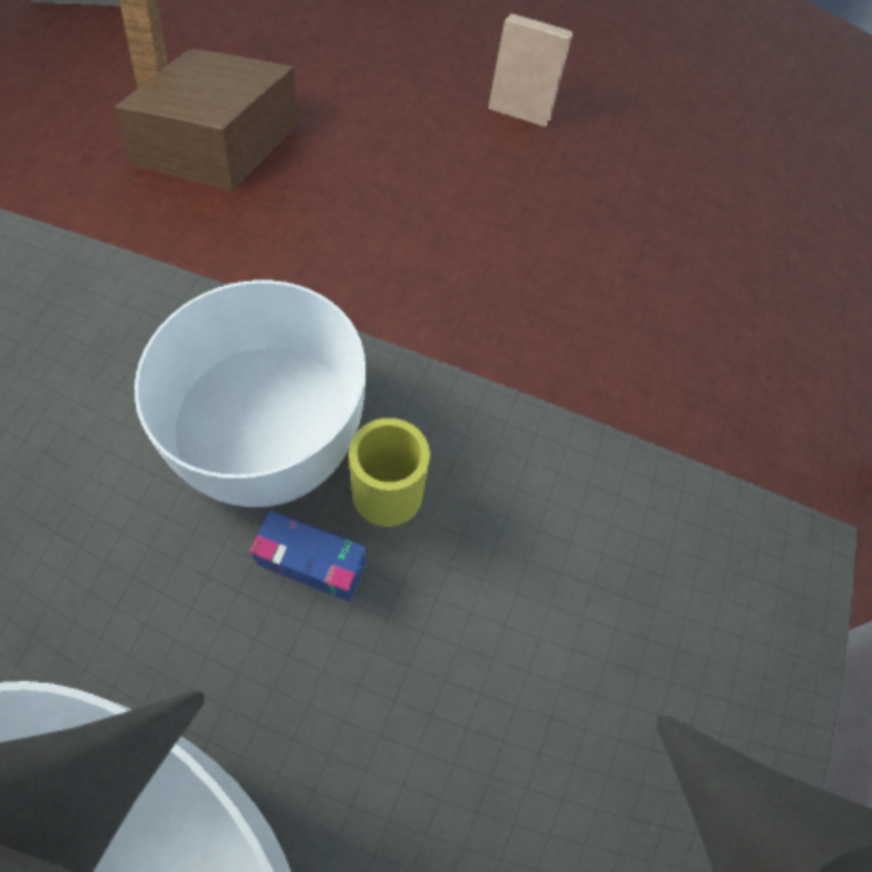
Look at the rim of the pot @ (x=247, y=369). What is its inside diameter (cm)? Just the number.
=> 13.3
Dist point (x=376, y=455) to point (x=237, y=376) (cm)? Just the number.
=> 12.0
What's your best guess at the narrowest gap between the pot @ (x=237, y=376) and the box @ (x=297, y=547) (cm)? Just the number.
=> 0.6
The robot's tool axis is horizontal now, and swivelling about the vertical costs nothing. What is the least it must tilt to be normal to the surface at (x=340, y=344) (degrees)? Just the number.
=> 5
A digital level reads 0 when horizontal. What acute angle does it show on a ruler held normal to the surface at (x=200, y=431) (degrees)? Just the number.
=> 90
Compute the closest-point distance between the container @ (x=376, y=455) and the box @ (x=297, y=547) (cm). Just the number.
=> 2.3
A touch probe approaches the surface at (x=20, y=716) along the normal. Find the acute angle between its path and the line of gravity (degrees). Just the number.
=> 83
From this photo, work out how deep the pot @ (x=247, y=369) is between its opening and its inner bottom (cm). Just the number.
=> 5.9
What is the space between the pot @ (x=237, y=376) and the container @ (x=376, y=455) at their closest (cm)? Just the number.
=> 0.6
